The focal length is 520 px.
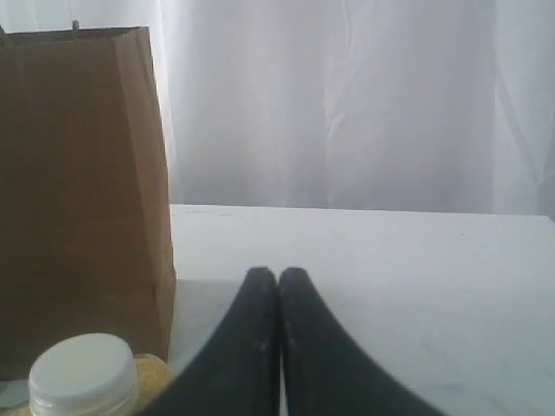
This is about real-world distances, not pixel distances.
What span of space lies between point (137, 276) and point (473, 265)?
0.385m

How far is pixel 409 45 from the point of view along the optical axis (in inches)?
28.88

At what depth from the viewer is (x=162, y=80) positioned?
80.6 cm

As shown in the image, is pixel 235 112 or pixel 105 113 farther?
pixel 235 112

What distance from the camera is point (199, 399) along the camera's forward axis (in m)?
0.071

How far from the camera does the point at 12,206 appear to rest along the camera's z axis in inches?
14.42

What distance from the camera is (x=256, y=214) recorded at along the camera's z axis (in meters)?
0.762

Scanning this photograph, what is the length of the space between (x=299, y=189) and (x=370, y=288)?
31.8 cm

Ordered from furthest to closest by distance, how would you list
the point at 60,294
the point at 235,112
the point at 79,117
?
1. the point at 235,112
2. the point at 60,294
3. the point at 79,117

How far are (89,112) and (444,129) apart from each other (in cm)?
57.6

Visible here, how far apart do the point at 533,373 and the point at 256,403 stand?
44.1cm

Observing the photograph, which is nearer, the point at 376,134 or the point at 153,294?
the point at 153,294

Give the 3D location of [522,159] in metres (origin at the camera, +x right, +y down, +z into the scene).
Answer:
(0.360, -0.071, 0.776)

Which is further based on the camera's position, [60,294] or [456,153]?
[456,153]

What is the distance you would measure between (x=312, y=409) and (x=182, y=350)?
16.78 inches

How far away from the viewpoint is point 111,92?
354 millimetres

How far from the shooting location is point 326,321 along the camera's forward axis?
9.3 centimetres

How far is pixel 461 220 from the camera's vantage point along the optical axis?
0.734 metres

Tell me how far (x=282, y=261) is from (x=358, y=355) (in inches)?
21.40

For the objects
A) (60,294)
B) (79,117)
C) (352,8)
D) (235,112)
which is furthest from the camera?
(235,112)

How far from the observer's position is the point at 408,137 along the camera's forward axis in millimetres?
791

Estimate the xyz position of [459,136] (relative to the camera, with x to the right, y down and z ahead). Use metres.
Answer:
(0.270, -0.107, 0.778)

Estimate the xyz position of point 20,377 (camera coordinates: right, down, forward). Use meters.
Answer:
(-0.217, 0.143, 0.451)
